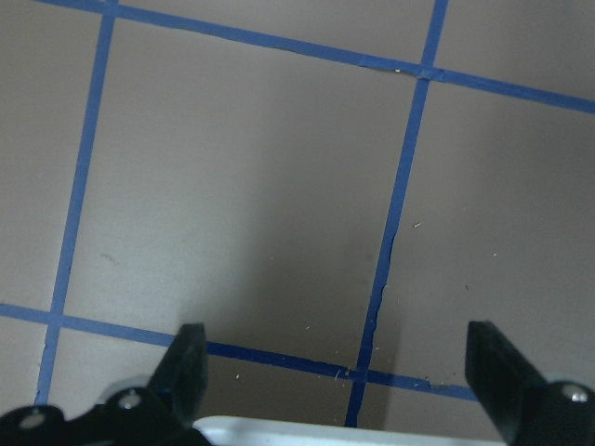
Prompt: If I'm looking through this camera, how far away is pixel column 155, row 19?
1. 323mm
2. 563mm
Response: 1

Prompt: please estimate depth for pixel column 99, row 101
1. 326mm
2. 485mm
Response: 1

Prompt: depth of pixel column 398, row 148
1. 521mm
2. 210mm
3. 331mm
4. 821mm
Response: 3

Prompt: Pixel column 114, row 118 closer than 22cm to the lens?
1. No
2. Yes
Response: 1

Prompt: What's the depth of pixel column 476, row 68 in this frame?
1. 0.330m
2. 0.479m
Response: 1

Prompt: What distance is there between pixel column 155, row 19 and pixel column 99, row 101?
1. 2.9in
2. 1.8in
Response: 1

